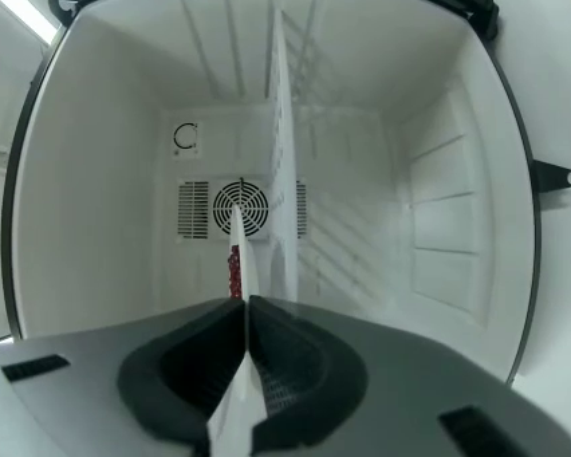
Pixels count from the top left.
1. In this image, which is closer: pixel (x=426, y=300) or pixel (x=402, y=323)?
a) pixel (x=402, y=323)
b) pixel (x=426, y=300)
b
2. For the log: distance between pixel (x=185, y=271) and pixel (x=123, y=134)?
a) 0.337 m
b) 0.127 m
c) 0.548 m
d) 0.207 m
d
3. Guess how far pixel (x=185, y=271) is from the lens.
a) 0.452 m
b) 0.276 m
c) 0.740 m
b
